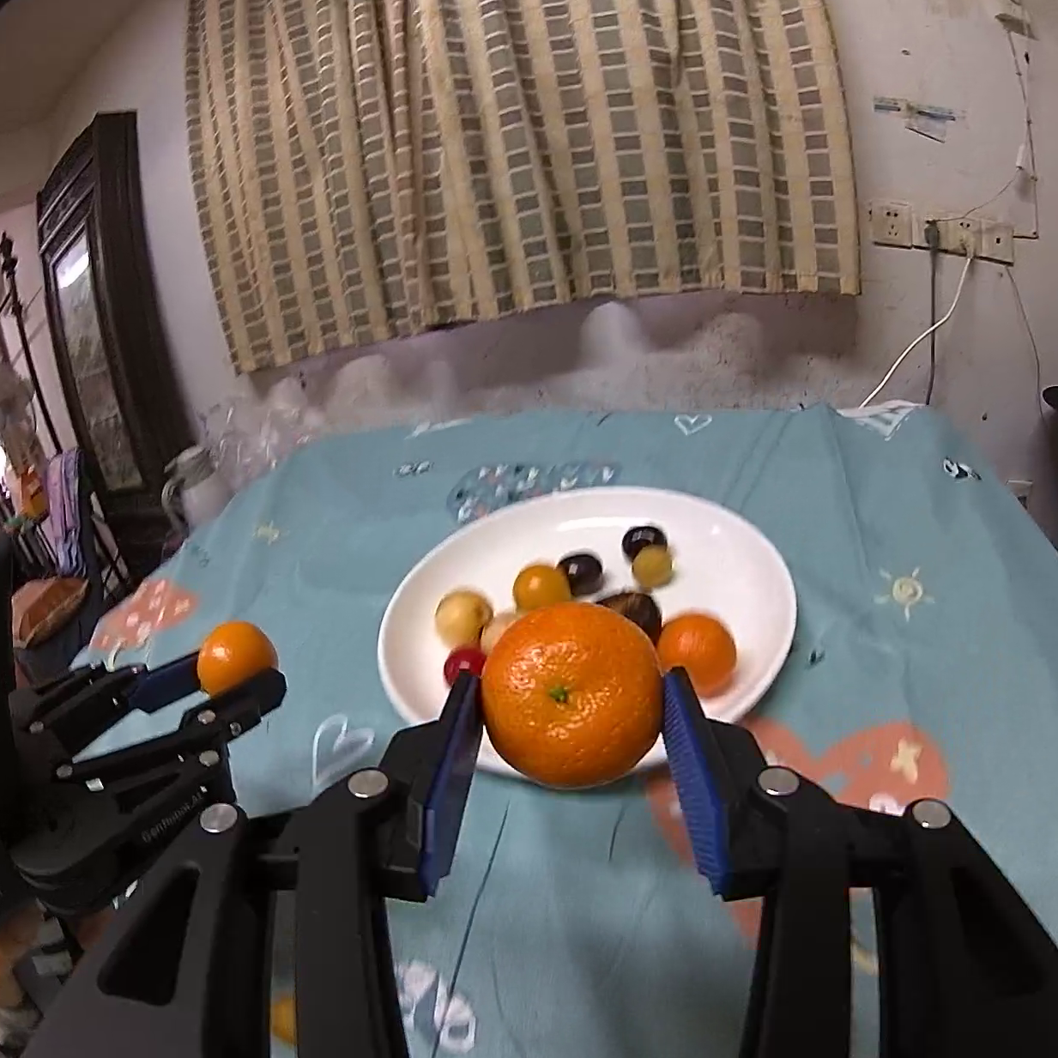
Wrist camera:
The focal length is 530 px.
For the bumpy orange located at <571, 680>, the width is 0.040 m.
